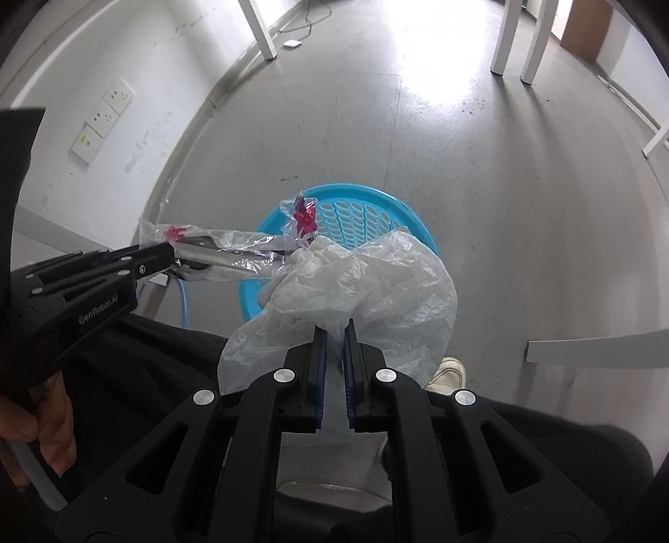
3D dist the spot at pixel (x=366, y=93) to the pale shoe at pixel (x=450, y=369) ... 854mm
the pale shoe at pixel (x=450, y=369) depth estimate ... 451mm
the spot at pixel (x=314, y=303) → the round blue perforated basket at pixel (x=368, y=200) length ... 265mm
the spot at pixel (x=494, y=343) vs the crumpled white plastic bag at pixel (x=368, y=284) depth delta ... 355mm
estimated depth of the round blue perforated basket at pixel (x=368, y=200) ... 355mm
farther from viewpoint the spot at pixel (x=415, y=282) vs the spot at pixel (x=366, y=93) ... the spot at pixel (x=366, y=93)
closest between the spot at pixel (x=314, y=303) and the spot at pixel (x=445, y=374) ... the spot at pixel (x=314, y=303)
